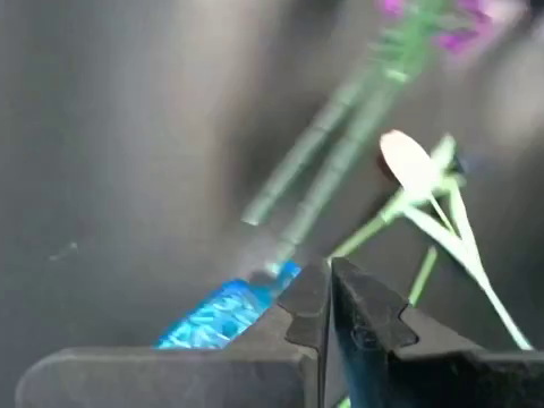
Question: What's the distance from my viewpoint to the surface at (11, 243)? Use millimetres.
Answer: Roughly 242 mm.

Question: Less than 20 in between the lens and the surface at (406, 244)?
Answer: yes

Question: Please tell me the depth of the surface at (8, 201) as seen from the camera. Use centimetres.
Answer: That's 25 cm.

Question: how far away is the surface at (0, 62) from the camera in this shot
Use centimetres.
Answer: Close to 27 cm.

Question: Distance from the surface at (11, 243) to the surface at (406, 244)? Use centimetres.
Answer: Somewhere around 29 cm.

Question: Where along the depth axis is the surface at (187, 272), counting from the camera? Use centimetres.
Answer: Close to 26 cm.

